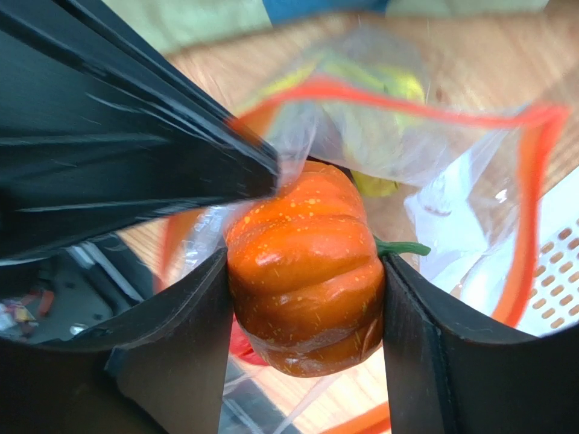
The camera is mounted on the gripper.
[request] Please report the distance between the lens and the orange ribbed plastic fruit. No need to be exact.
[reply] ~11 centimeters
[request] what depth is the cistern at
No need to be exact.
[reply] not in view
